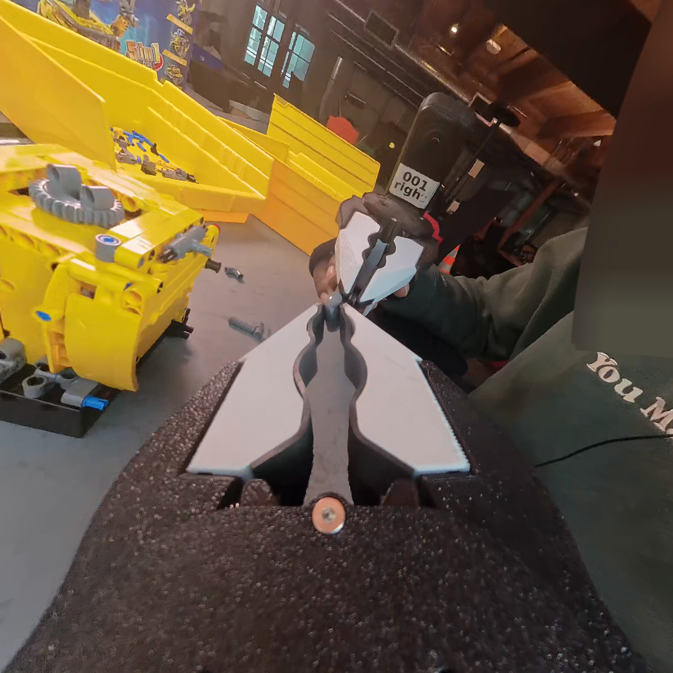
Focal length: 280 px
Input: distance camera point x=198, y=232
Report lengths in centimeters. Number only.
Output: 14.6
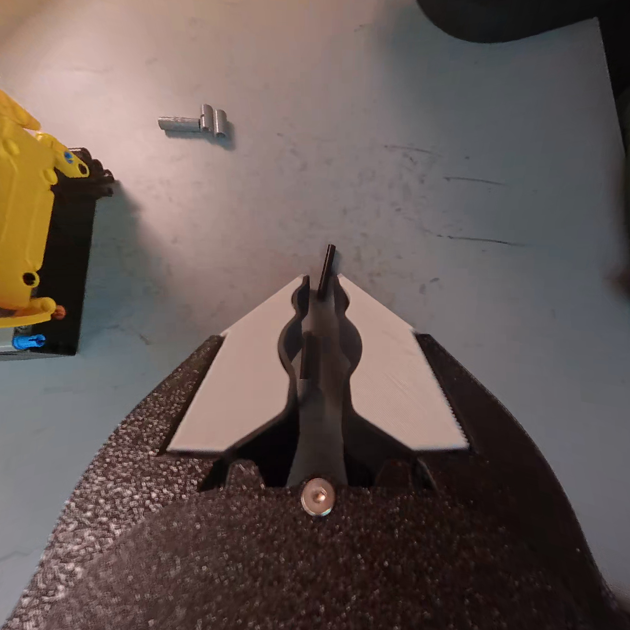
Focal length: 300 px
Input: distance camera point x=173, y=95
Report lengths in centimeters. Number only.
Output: 18.6
